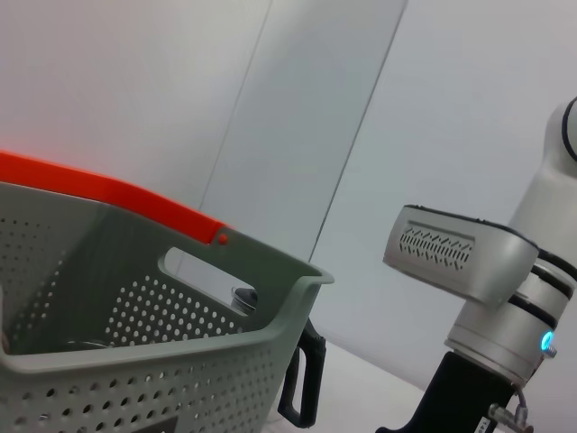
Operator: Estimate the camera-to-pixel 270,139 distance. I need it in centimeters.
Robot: 74.2 centimeters
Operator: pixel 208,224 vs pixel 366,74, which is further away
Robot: Pixel 366,74
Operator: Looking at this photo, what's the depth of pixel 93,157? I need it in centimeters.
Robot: 51.1 centimeters
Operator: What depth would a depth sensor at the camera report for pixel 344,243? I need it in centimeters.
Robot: 97.4 centimeters
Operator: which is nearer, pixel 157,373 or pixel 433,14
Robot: Pixel 157,373
